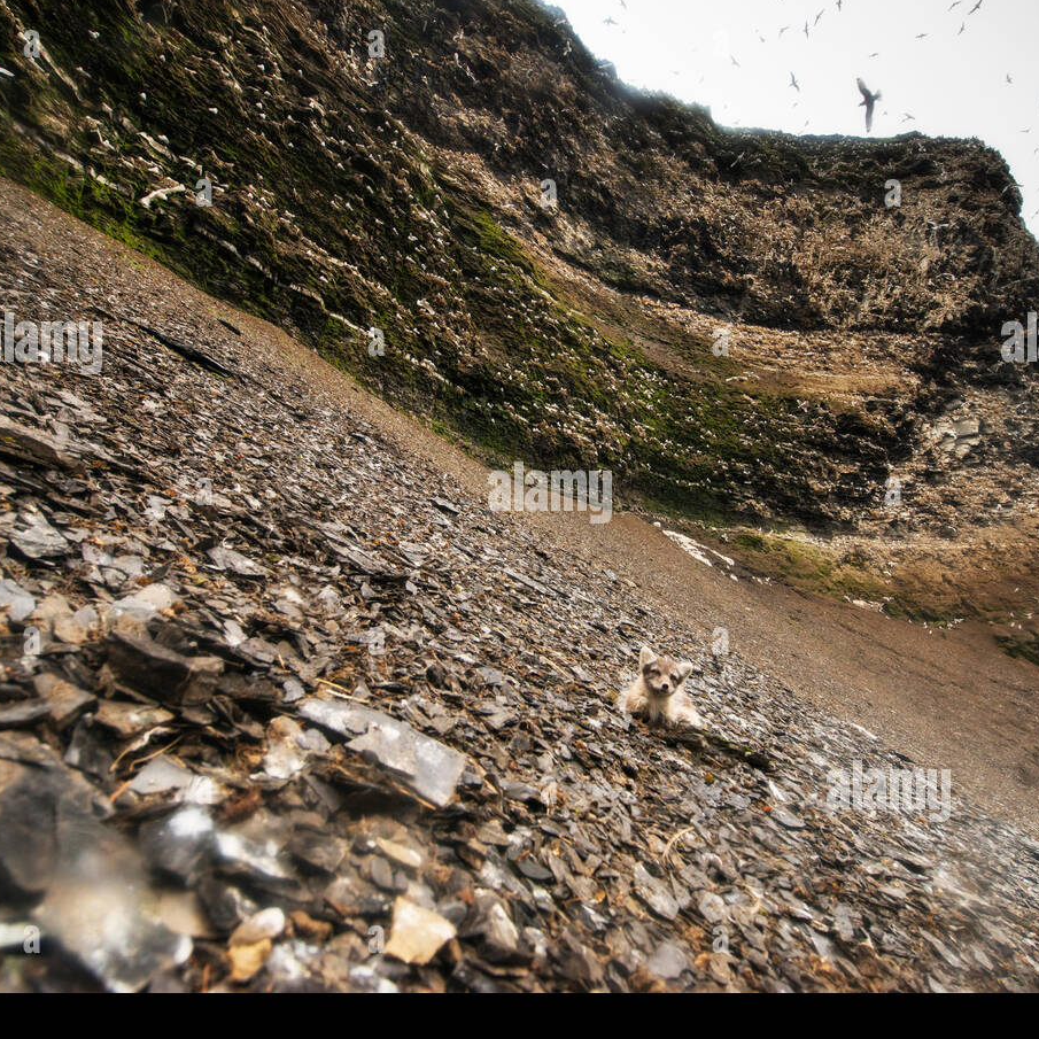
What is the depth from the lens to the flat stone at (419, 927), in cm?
213.5
